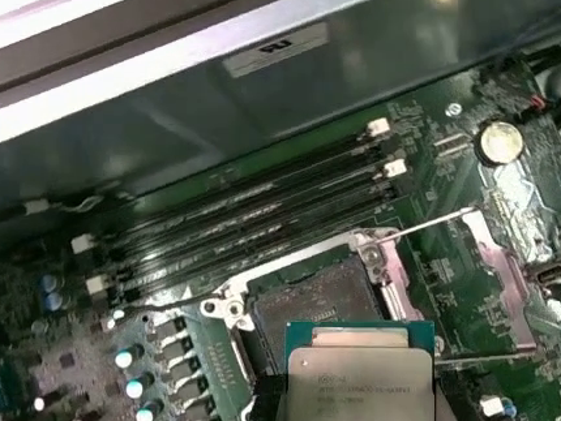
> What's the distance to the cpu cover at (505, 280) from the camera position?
0.241 meters
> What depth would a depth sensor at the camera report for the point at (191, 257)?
0.257 meters
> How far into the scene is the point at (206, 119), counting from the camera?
0.180 meters
